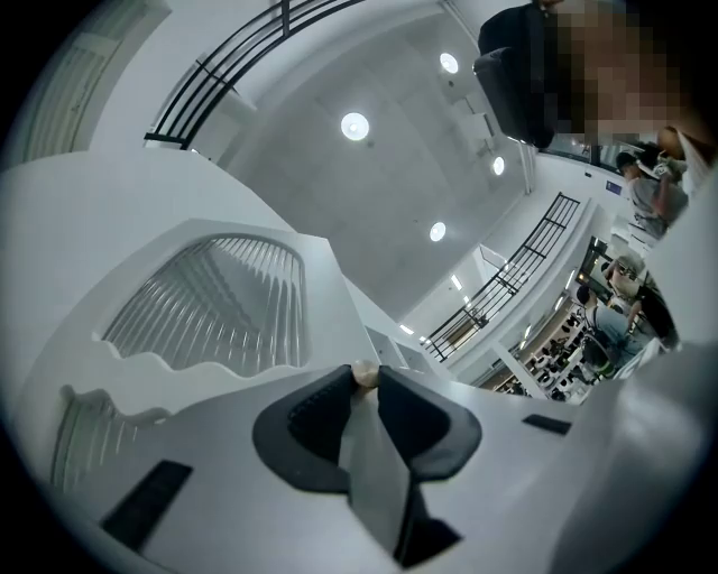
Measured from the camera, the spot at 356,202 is 4.3 m away.
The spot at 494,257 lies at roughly 5.0 m from the camera.
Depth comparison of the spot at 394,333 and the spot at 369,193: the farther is the spot at 369,193.
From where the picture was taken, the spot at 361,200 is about 4.3 m away.
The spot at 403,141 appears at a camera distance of 3.6 m.
